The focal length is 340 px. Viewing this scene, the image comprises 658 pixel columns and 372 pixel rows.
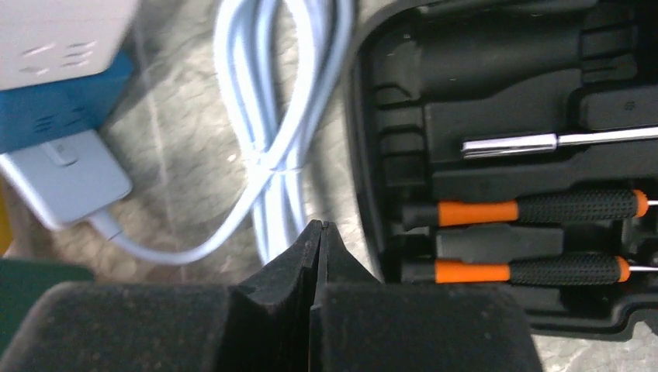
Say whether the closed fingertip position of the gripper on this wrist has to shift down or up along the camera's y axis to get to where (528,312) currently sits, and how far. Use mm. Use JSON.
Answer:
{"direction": "down", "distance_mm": 40}

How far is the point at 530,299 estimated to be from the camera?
15.2cm

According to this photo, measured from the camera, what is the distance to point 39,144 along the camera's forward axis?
180mm

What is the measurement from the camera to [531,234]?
0.144 metres

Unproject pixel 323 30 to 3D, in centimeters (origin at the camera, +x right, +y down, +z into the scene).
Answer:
(-0.5, -6.5, 14.2)

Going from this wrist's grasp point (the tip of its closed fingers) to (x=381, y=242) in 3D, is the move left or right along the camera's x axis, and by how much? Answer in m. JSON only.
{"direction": "right", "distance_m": 0.027}

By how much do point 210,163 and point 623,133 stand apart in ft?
0.648

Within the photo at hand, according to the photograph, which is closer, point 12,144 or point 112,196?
point 12,144

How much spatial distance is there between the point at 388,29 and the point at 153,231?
19.5 cm

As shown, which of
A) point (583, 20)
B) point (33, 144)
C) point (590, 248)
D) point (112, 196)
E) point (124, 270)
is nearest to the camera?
point (583, 20)

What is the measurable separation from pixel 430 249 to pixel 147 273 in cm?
20.0

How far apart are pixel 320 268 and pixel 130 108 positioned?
17.6 cm

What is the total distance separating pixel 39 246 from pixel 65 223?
0.369 ft

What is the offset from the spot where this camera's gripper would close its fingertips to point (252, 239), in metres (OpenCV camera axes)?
(-0.046, 0.015, 0.060)

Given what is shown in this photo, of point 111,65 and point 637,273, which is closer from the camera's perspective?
point 637,273

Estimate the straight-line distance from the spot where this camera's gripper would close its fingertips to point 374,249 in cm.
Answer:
2.8

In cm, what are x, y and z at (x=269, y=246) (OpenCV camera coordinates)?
(-3.6, 3.4, 18.4)

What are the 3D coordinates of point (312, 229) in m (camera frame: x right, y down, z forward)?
(-0.009, 0.017, 0.129)

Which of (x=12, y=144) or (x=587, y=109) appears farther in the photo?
(x=12, y=144)

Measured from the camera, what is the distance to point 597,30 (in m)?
0.125

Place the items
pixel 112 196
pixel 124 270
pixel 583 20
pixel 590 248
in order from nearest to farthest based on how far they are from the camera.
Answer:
1. pixel 583 20
2. pixel 590 248
3. pixel 112 196
4. pixel 124 270

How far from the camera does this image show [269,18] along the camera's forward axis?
0.527 feet

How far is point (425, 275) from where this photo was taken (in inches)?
6.19

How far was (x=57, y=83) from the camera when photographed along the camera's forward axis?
143 mm

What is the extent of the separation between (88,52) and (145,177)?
0.313 feet

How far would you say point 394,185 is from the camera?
0.161m

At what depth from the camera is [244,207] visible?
17.1 cm
